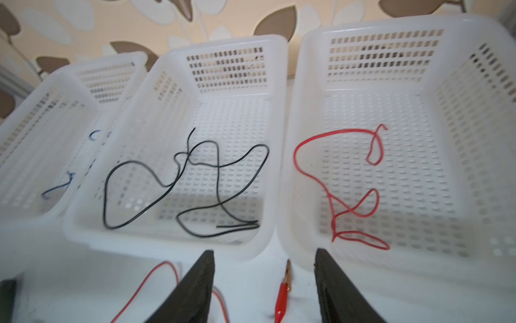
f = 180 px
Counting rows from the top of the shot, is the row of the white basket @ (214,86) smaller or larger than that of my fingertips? Smaller.
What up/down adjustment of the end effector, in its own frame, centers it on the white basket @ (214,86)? Up by 0.036 m.
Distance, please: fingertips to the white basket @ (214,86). Approximately 0.391 m.
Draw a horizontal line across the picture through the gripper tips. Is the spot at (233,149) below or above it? Above.
